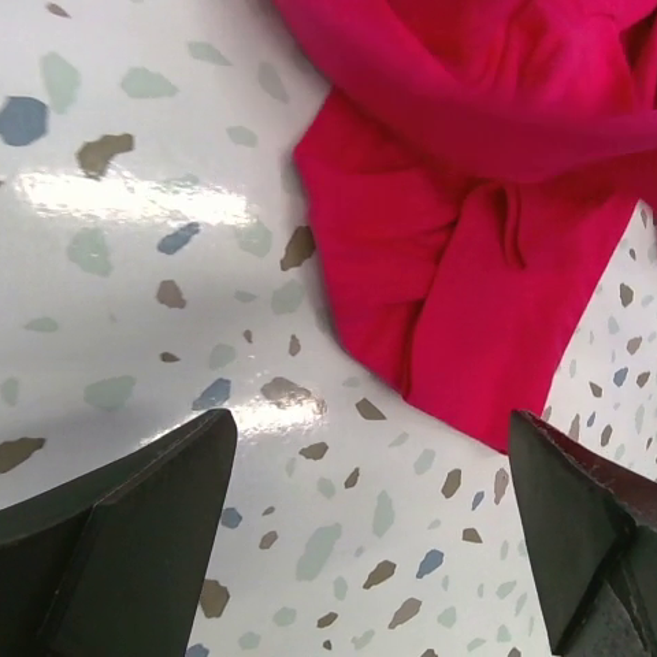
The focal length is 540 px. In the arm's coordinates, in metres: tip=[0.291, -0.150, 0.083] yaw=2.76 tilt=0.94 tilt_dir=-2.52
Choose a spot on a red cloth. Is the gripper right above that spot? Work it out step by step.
Red cloth: at (482, 149)
Spot straight below the gripper: (262, 380)
Offset right in the image ≈ 0.078 m
Offset up in the image ≈ 0.091 m
Image right, in the arm's axes = (cos(yaw), sin(yaw)) = (cos(2.76), sin(2.76)) = (-0.928, 0.372)
Image up, in the arm's axes = (-sin(yaw), cos(yaw)) = (-0.372, -0.928)
Move = offset right × image right + offset up × image up = 0.078 × (-0.928, 0.372) + 0.091 × (-0.372, -0.928) = (-0.106, -0.055) m
Target = tip + move = (0.291, -0.150) + (-0.106, -0.055) = (0.185, -0.205) m
Length of the move = √((-0.106)² + (-0.055)²) = 0.119 m
Lined up (within 0.02 m)? 0.119 ≥ 0.02, so no
